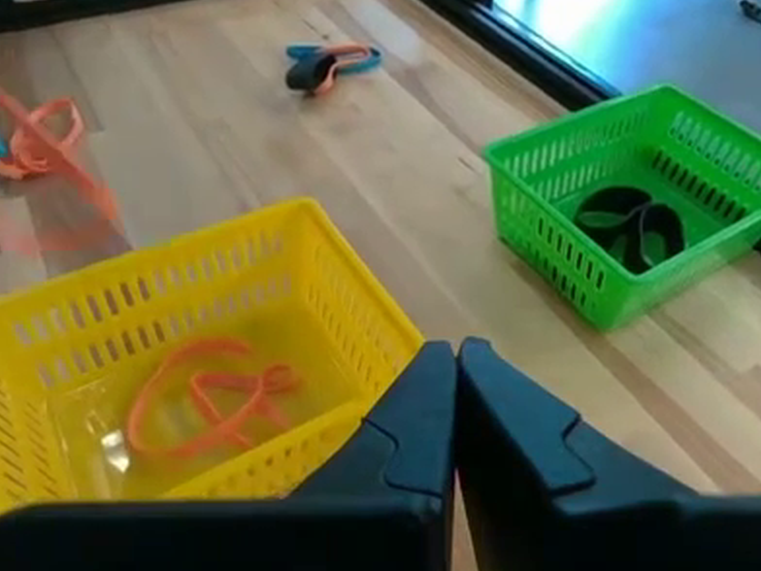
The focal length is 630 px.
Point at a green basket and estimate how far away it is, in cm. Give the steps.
Pixel: (699, 154)
Edges: (517, 255), (747, 129)
Apparent span = √((747 − 517)² + (255 − 129)²) = 262 px
Physical span ≈ 15.3 cm
Depth = focal length × physical span / apparent span = 630 × 15.3 / 262 = 36.8 cm
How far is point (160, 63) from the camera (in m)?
0.49
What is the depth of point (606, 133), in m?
0.38
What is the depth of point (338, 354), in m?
0.30
